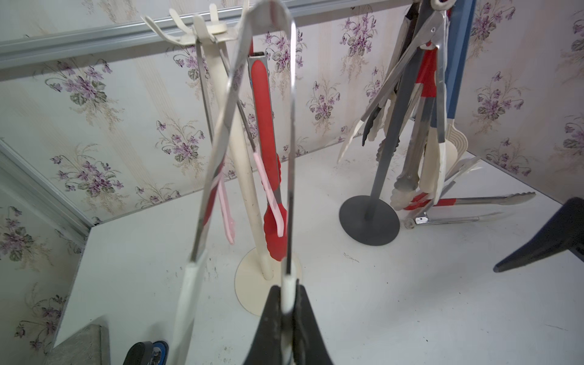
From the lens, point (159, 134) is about 0.514 m away.
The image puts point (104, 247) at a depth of 0.501 m.
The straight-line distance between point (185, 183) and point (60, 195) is 0.273 m.
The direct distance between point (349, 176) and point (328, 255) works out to 0.250 m.
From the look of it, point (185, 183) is 0.617 m from the camera.
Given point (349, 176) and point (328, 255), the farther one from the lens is point (349, 176).
